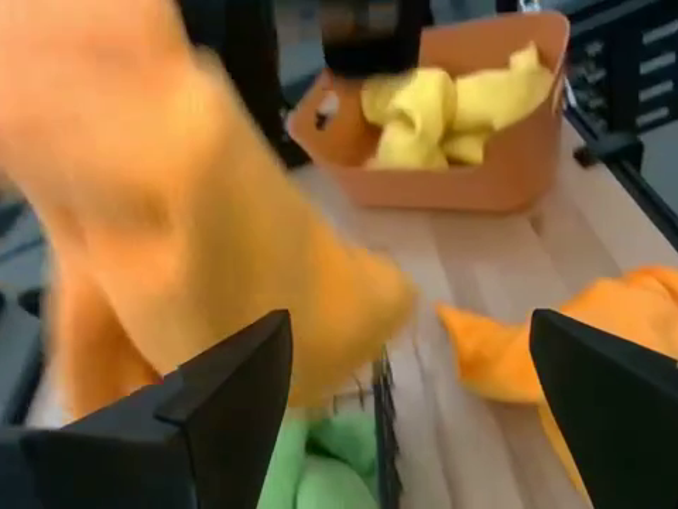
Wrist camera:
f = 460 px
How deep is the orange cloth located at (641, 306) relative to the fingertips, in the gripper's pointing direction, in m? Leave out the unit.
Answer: 0.204
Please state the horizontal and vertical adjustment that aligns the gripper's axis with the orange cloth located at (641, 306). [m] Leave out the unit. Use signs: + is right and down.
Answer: 0.186, 0.089
